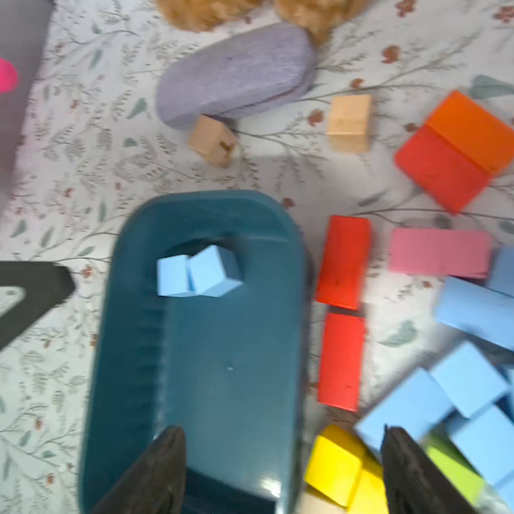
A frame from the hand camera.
For alignment with the loose blue building blocks @ (469, 378), is a rightward move of the end effector required? (Y/N) Y
How far does the loose blue building blocks @ (469, 378) lie from the point of view of this shot? Round it. The camera is 18 centimetres from the loose blue building blocks @ (469, 378).
